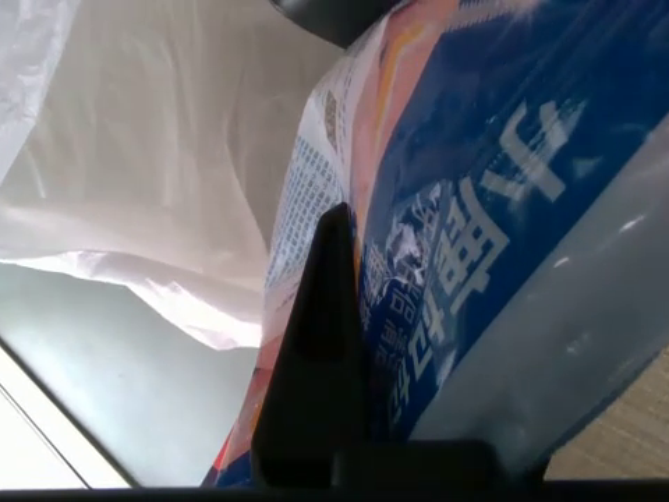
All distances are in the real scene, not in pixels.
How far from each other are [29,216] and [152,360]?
1.57 meters

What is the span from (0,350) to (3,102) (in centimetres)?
261.8

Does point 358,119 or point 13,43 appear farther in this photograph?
point 13,43

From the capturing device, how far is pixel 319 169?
0.12m

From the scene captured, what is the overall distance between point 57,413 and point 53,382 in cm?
15.3

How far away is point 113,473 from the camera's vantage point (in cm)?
189.7

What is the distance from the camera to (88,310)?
5.914 ft

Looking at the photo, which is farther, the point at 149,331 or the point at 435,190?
the point at 149,331

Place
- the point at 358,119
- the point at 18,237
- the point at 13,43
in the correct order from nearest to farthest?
the point at 358,119 → the point at 13,43 → the point at 18,237

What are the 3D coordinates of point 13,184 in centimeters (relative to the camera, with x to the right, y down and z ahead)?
(-14.2, -2.9, 19.6)

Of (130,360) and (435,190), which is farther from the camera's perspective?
(130,360)

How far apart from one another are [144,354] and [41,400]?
2.777 feet

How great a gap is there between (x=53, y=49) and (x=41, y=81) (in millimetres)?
14

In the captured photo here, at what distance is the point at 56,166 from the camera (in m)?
0.21

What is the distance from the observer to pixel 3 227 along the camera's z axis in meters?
0.20

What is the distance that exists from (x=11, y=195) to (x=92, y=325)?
6.029 feet

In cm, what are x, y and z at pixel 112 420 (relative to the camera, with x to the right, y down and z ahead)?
(-90.1, 68.7, 181.2)

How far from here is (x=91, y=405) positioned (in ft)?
6.15

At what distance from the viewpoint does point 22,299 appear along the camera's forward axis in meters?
2.08

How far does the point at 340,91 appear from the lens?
4.42 inches

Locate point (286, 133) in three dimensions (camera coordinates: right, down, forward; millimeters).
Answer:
(-27, -67, 255)

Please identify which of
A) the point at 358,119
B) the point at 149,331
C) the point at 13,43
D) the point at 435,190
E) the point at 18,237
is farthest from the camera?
the point at 149,331

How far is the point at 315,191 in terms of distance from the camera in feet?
0.40
